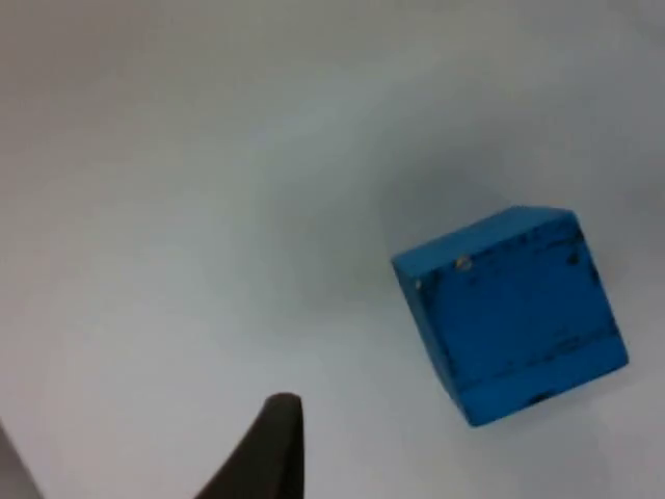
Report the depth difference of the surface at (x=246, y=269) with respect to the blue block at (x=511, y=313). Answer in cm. 4.4
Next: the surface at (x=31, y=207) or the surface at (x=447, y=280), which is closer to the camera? surface at (x=447, y=280)
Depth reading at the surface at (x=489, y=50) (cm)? 22.8
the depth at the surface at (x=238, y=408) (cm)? 23.0
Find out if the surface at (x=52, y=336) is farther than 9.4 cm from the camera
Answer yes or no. Yes.
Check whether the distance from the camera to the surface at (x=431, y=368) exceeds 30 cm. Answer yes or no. No.
